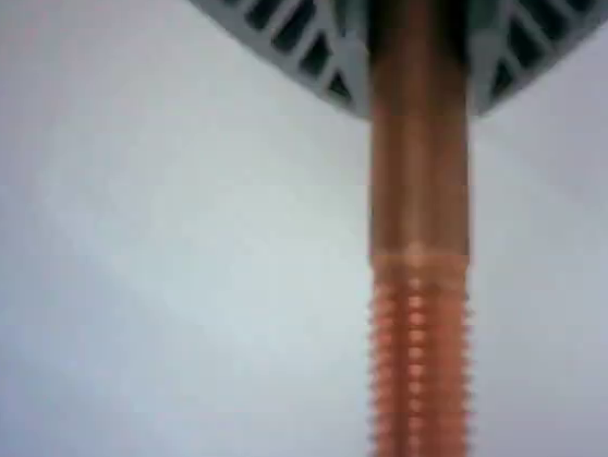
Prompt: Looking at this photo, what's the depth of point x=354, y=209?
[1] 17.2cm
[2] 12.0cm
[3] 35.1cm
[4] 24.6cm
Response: [1]

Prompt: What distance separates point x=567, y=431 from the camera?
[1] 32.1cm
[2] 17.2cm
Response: [2]

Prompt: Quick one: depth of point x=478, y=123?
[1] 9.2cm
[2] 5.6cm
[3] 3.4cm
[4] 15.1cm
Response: [4]

